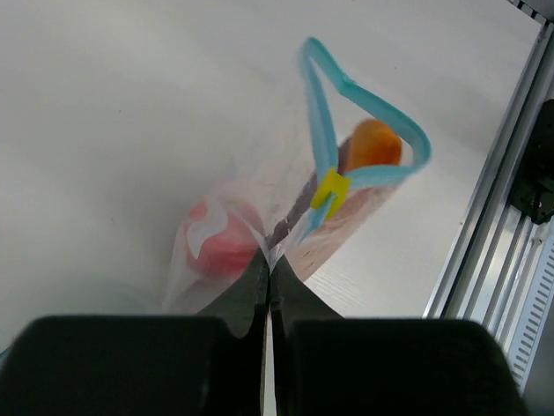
Is the surface at (x=513, y=274) more than 10 inches from where the picture was taken?
yes
Which is closer: the surface at (x=44, y=203), the surface at (x=255, y=125)?
the surface at (x=44, y=203)
camera to the surface at (x=509, y=288) distance pls
No need to be exact.
19 inches
How far is the surface at (x=255, y=125) from the surface at (x=509, y=288)? No need to be exact.
16 inches
Depth reading at the surface at (x=131, y=210)? No need to be exact.
16 inches
Calculate the distance from the surface at (x=535, y=282) to the surface at (x=396, y=274). No need to be exact.
9 inches
Give the depth of the surface at (x=396, y=274) relative to the camera. No need to be exact.
18 inches
Less than 30 inches from the camera: is that where the surface at (x=535, y=282) is?
yes
